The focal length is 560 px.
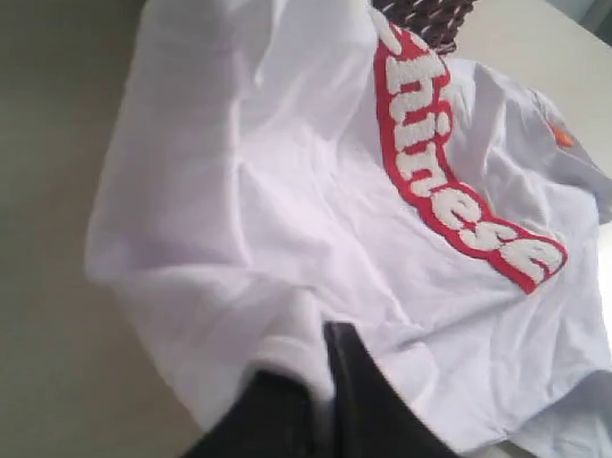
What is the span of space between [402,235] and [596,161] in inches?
12.01

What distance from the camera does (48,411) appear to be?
0.267m

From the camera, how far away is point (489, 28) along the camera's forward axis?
2.440 feet

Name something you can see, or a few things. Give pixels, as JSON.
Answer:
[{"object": "shirt", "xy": [249, 192]}]

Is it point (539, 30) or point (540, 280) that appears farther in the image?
point (539, 30)

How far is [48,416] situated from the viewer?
0.266m

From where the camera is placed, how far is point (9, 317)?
292 mm

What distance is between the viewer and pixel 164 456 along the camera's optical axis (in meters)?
0.268

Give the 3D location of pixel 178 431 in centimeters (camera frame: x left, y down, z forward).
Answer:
(6.2, 9.8, 27.8)

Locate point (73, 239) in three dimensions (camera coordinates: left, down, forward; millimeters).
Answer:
(136, 6, 334)

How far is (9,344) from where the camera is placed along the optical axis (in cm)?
28.3

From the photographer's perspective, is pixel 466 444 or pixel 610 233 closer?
pixel 466 444

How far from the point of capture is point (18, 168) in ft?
1.171

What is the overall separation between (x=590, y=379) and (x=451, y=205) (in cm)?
15.0

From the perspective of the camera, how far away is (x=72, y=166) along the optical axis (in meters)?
0.371

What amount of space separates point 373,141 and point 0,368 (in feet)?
0.920

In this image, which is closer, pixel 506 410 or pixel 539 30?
pixel 506 410

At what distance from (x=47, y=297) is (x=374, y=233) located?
0.673 ft
